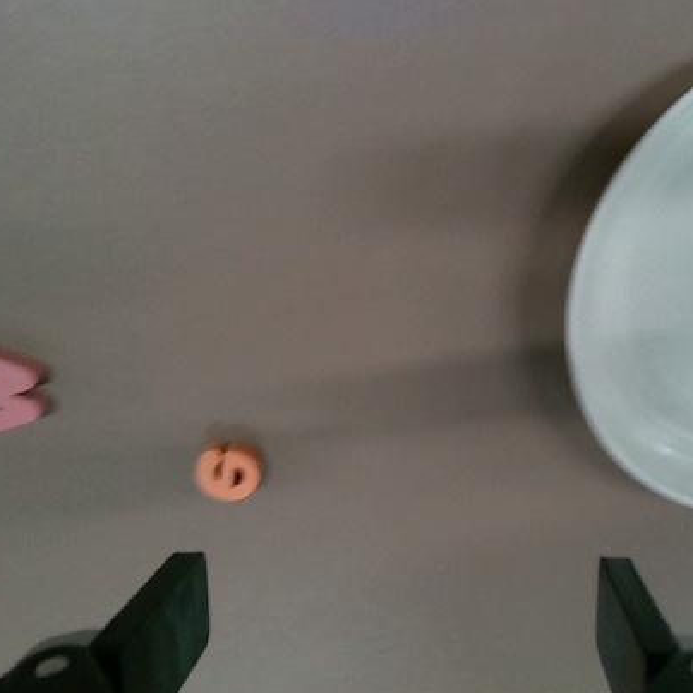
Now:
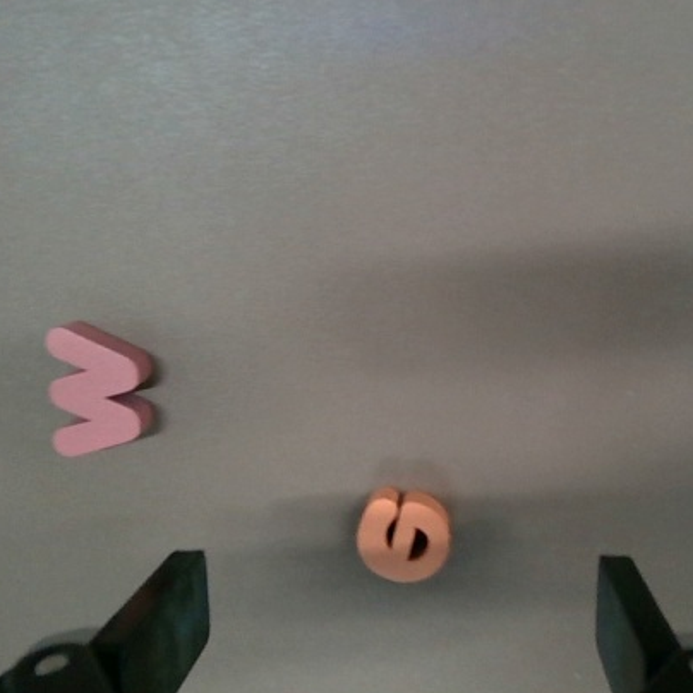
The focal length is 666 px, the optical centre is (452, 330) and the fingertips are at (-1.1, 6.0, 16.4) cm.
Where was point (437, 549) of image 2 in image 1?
[253, 478]
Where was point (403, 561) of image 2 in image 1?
[228, 487]
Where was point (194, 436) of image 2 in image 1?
[77, 415]
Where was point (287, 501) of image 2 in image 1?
[143, 453]
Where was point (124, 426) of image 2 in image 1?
[26, 412]
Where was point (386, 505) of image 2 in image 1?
[214, 453]
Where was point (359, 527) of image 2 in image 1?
[194, 468]
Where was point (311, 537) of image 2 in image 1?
[160, 475]
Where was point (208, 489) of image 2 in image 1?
[90, 448]
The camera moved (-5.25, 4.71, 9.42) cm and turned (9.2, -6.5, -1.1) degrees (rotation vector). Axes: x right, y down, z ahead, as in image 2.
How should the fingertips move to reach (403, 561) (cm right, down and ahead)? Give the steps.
In image 1: (228, 487)
Lens distortion: small
With the camera's turn undone = (228, 487) rotated by (-9.2, 6.5, 1.1) degrees = (296, 594)
Disparity in x = 296 - 403 = -107 px
Pixels from centre = 296 - 452 = -156 px
Depth = (focal length · move right - pixels from centre · move ahead) / disparity = (666 · (-5.25) - (-156) · 9.42) / (-107) = (-3496.5 - (-1469.52)) / (-107) = -2026.98 / (-107) = 18.9 cm
Right of the camera = (x - centre x) · depth / focal length = (403 - 452) · 18.9 / 666 = -1.4 cm
Down from the camera = (y - centre y) · depth / focal length = (561 - 330) · 18.9 / 666 = 6.6 cm
From the fingertips = (right, down, depth) - fingertips = (-1.4, 6.6, 18.9) - (-1.1, 6.0, 16.4) = (-0.3, 0.6, 2.5) cm
If I closed now, would that point be between the fingertips? no
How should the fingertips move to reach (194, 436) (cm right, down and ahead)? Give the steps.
In image 1: (77, 415)
Lens distortion: small
With the camera's turn undone = (77, 415) rotated by (-9.2, 6.5, 1.1) degrees = (158, 513)
Disparity in y = 513 - 436 = 77 px
Pixels from centre = 513 - 330 = 183 px
Depth = (focal length · move down - pixels from centre · move ahead) / disparity = (666 · 4.71 - 183 · 9.42) / 77 = (3136.86 - 1723.86) / 77 = 1413 / 77 = 18.4 cm
Right of the camera = (x - centre x) · depth / focal length = (194 - 452) · 18.4 / 666 = -7.1 cm
Down from the camera = (y - centre y) · depth / focal length = (436 - 330) · 18.4 / 666 = 2.9 cm
From the fingertips = (right, down, depth) - fingertips = (-7.1, 2.9, 18.4) - (-1.1, 6.0, 16.4) = (-6.0, -3.1, 2.0) cm
If I closed now, would that point be between the fingertips? no
